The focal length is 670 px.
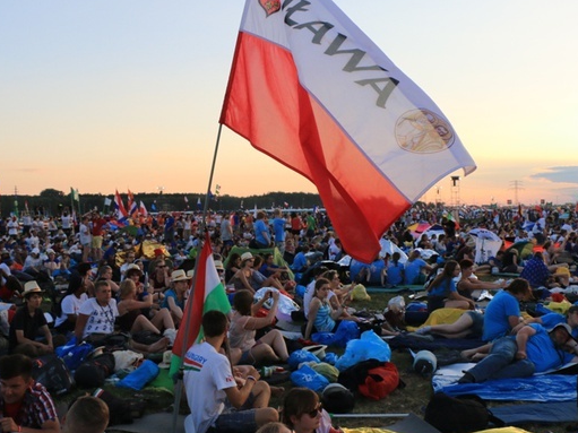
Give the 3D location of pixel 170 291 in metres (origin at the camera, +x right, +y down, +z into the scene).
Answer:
(-1.81, 1.14, 10.19)

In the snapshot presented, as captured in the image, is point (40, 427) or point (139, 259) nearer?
point (40, 427)

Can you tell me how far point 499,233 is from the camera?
2642cm

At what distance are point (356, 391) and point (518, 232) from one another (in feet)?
82.2

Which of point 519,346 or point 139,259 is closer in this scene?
point 519,346

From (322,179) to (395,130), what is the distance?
1.92 feet

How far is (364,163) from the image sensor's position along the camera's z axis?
14.3 feet

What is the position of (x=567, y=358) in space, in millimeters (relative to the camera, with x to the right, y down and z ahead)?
(3173, 1625, 7657)

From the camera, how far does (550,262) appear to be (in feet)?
57.9

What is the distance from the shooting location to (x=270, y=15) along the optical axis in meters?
4.72

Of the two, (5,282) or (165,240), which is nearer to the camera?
(5,282)

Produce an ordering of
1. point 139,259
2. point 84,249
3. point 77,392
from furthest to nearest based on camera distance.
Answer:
point 84,249 > point 139,259 > point 77,392

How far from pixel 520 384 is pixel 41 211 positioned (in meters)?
50.3

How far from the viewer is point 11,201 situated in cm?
6284

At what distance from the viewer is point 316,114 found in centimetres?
450

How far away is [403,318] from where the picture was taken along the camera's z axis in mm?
10737

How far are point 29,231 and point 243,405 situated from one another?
2776 centimetres

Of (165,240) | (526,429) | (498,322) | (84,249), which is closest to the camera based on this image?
(526,429)

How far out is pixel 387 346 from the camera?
26.6 feet

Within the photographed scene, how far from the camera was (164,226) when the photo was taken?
3380 cm

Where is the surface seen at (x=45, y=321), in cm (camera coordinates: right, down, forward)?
(-317, 137, 870)

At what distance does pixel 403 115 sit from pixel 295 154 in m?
0.81

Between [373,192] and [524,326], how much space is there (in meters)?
4.47
